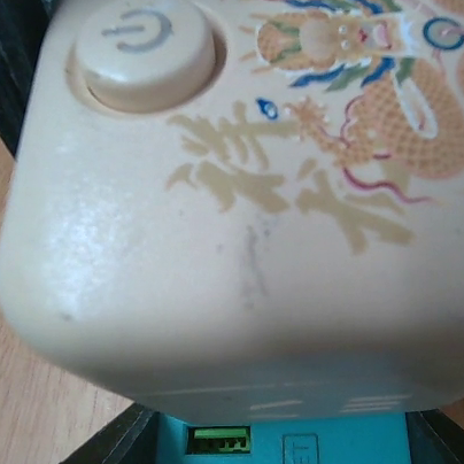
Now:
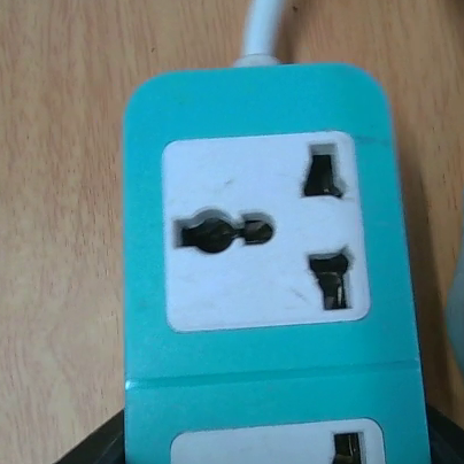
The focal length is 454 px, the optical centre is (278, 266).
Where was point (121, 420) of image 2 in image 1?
on the gripper
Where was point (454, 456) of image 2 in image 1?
on the gripper
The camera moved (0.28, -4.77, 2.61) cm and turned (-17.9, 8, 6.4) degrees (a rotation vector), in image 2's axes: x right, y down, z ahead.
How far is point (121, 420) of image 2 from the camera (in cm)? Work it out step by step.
In image 1: it moves with the camera, so can't triangulate
Depth by eye ≈ 8.1 cm
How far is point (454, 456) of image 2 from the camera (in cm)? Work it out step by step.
In image 1: it moves with the camera, so can't triangulate
Depth by eye ≈ 6.8 cm
